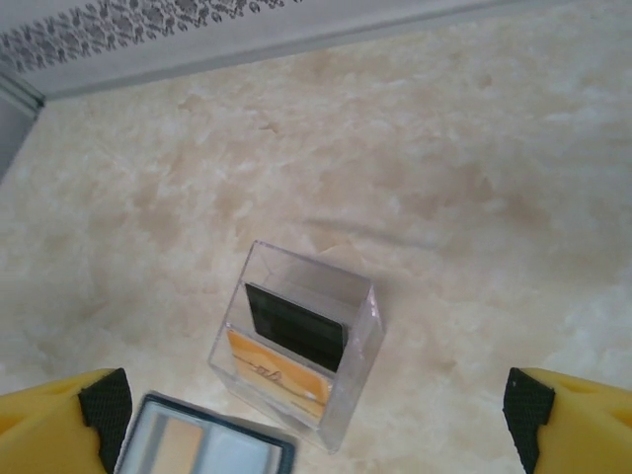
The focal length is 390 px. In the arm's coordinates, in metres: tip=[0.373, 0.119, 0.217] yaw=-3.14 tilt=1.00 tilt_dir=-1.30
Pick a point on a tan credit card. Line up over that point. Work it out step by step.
Tan credit card: at (290, 382)
Going straight down, the gripper lands at: (432, 426)
Error right in the image ≈ -0.090 m
Error up in the image ≈ 0.029 m
Image right, in the arm's axes = (cos(yaw), sin(yaw)) = (cos(-3.14), sin(-3.14)) = (-1.000, -0.002)
Image up, in the arm's axes = (-sin(yaw), cos(yaw)) = (0.002, -1.000)
Move = error right × image right + error up × image up = -0.090 × (-1.000, -0.002) + 0.029 × (0.002, -1.000) = (0.090, -0.029) m
New position = tip + move = (0.373, 0.119) + (0.090, -0.029) = (0.463, 0.090) m
Distance to move = √(0.090² + (-0.029)²) = 0.095 m
Already lined up (within 0.02 m)? 0.095 ≥ 0.02, so no
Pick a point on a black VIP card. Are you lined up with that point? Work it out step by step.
Black VIP card: at (306, 333)
Going straight down, the gripper lands at: (432, 426)
Error right in the image ≈ -0.070 m
Error up in the image ≈ 0.058 m
Image right, in the arm's axes = (cos(yaw), sin(yaw)) = (cos(-3.14), sin(-3.14)) = (-1.000, -0.002)
Image up, in the arm's axes = (-sin(yaw), cos(yaw)) = (0.002, -1.000)
Move = error right × image right + error up × image up = -0.070 × (-1.000, -0.002) + 0.058 × (0.002, -1.000) = (0.070, -0.058) m
New position = tip + move = (0.373, 0.119) + (0.070, -0.058) = (0.443, 0.061) m
Distance to move = √(0.070² + (-0.058)²) = 0.091 m
Lined up (within 0.02 m)? 0.091 ≥ 0.02, so no
